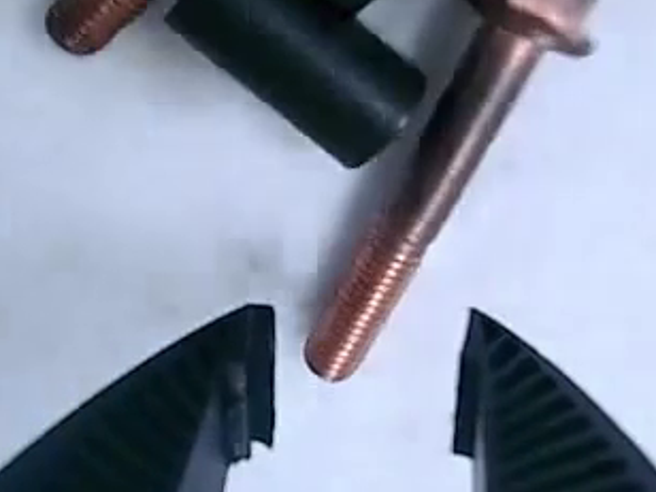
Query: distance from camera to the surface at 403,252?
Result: 155 millimetres
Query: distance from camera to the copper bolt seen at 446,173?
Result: 149 millimetres
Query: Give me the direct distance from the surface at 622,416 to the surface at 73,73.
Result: 115 millimetres
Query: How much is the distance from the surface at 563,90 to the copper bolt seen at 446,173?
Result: 25 millimetres
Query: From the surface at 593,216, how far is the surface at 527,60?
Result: 35 millimetres
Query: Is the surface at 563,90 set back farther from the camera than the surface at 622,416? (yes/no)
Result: no
